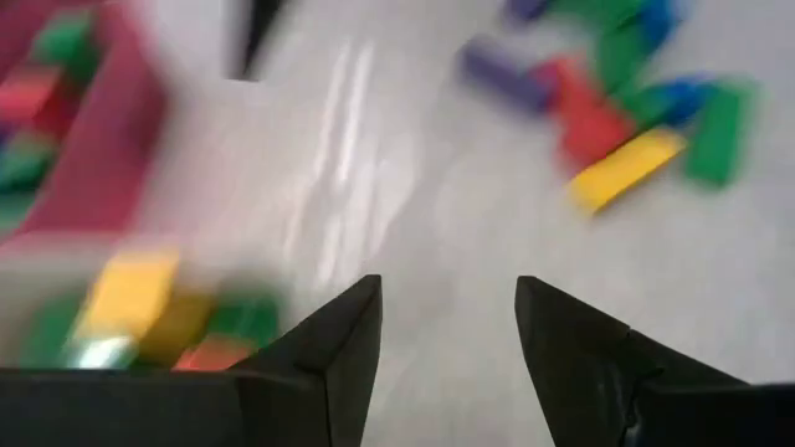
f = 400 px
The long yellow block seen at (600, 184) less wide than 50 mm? yes
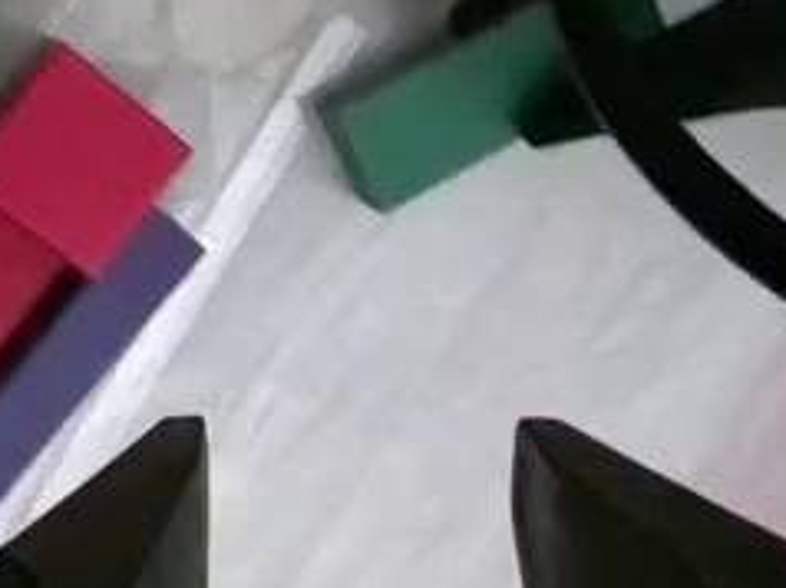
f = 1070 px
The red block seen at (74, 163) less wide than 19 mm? no
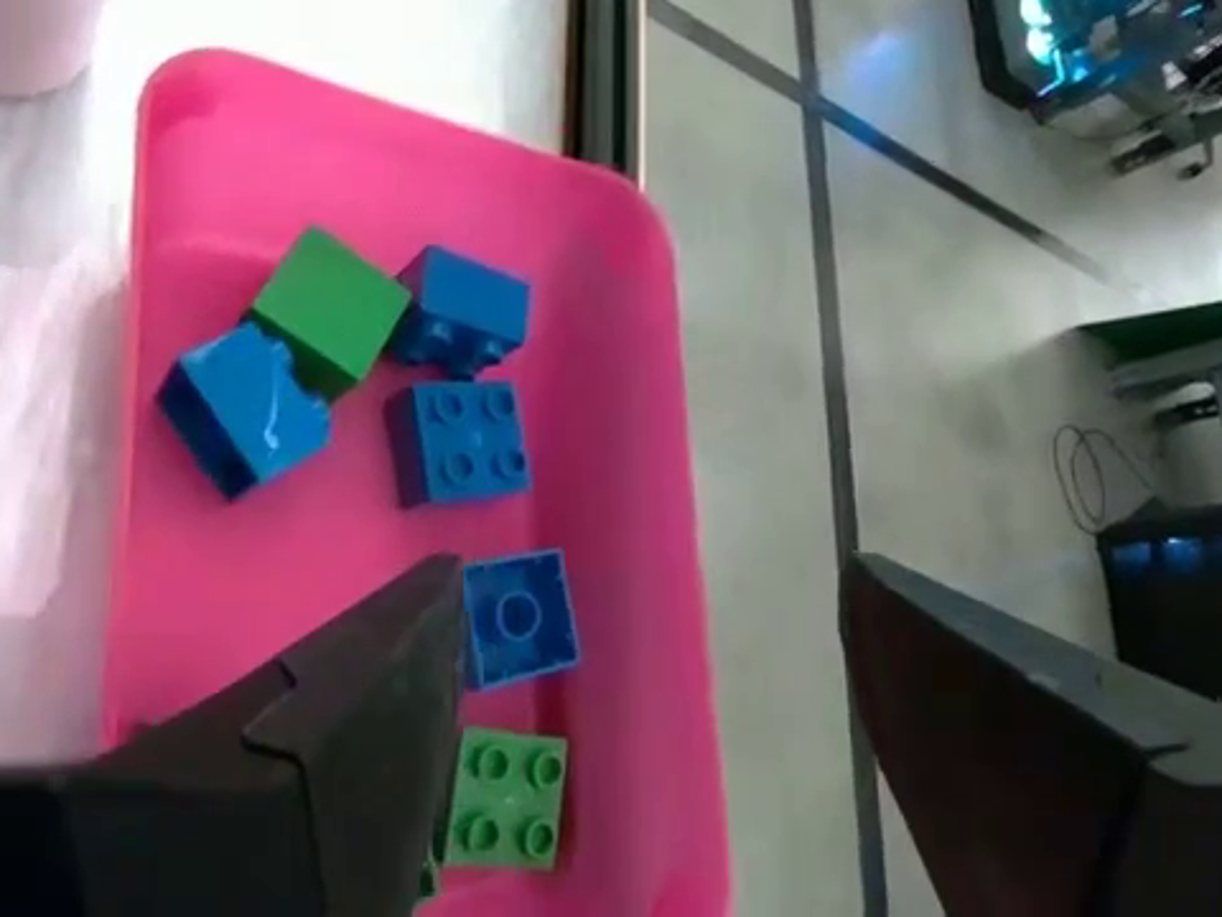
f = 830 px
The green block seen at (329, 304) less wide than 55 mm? yes
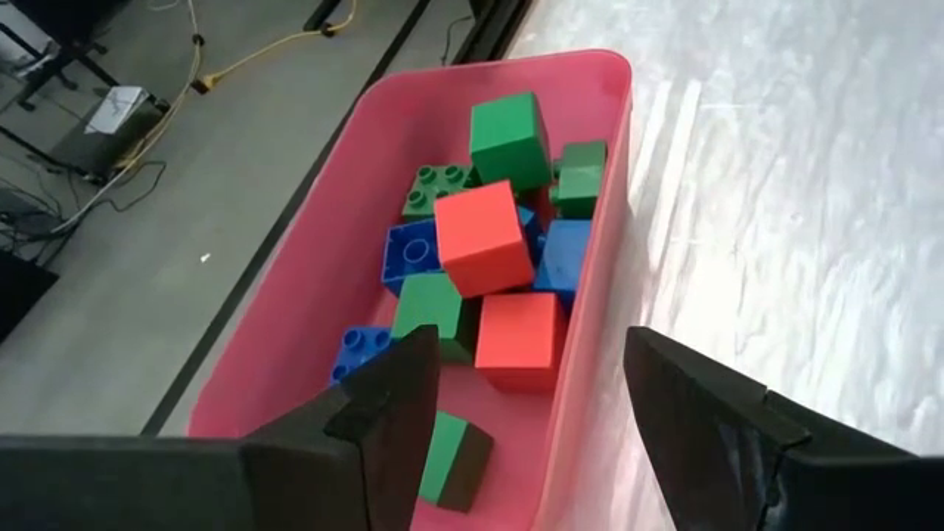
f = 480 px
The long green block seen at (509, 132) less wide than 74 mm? yes
